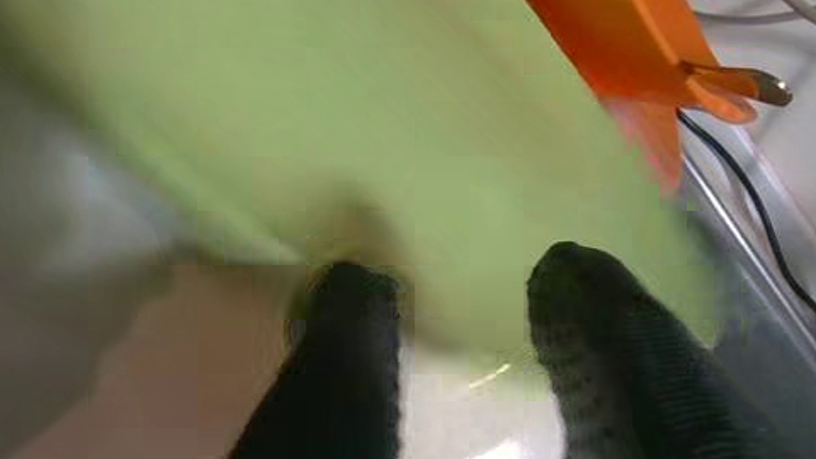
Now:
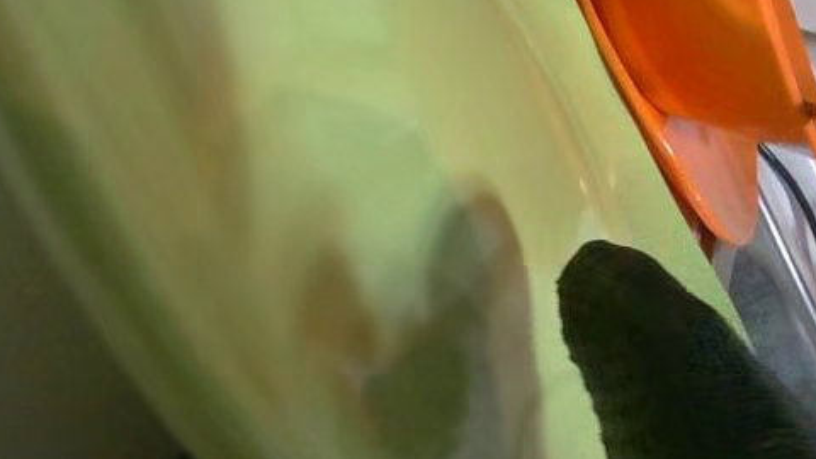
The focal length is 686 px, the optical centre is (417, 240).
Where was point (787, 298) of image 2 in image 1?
[729, 251]
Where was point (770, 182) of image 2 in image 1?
[701, 152]
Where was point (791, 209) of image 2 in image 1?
[726, 176]
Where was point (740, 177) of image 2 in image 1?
[661, 144]
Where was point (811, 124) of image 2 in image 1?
[692, 80]
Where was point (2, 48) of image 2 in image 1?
[34, 63]
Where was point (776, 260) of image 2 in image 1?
[713, 219]
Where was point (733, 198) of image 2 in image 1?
[655, 161]
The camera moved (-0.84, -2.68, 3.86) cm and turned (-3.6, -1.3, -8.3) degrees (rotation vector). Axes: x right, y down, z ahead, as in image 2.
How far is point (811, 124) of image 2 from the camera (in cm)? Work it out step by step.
In image 1: (692, 80)
Lens distortion: small
Without the rotation = (692, 80) rotated by (3.6, 1.3, 8.3) degrees = (738, 76)
Shift in x = 738 - 811 = -73 px
Pixels from centre = 738 - 417 = 321 px
Depth = (focal length · move right - pixels from centre · move ahead) / shift = (686 · (-0.84) - 321 · 3.86) / (-73) = (-576.24 - 1239.06) / (-73) = -1815.3 / (-73) = 24.9 cm
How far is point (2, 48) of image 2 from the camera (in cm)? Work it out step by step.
In image 1: (34, 63)
Lens distortion: small
Without the rotation = (34, 63) rotated by (3.6, 1.3, 8.3) degrees = (79, -35)
Shift in y = -35 - 48 = -83 px
Pixels from centre = -35 - 240 = -275 px
Depth = (focal length · move down - pixels from centre · move ahead) / shift = (686 · (-2.68) - (-275) · 3.86) / (-83) = (-1838.48 - (-1061.5)) / (-83) = -776.98 / (-83) = 9.4 cm
